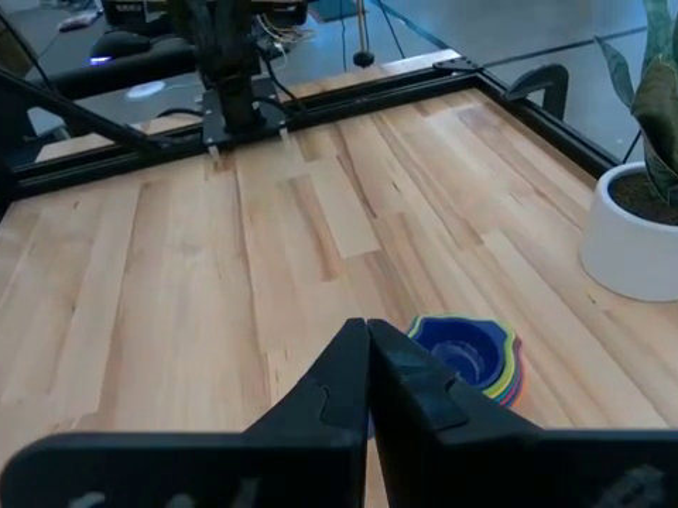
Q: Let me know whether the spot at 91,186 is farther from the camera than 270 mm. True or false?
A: true
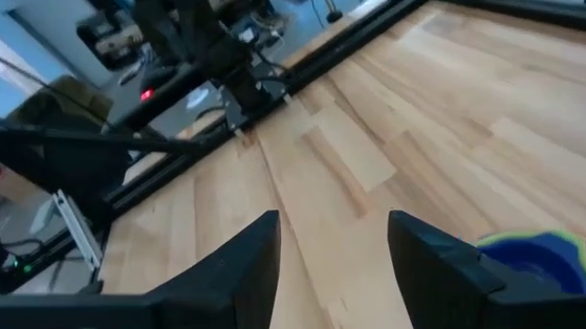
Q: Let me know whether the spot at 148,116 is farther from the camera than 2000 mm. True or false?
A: false
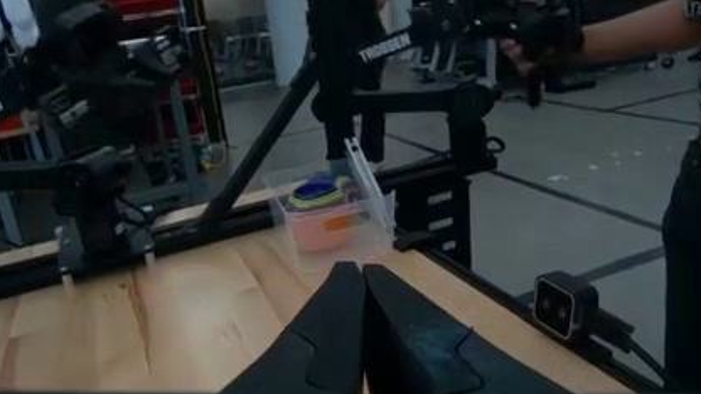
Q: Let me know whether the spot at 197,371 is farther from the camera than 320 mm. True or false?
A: true
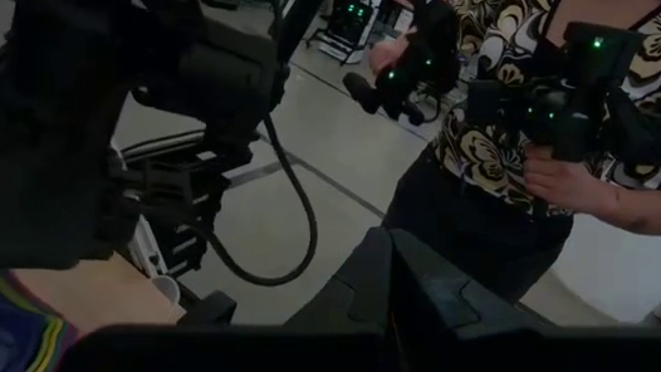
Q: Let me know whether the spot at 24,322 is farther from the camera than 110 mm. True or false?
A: true
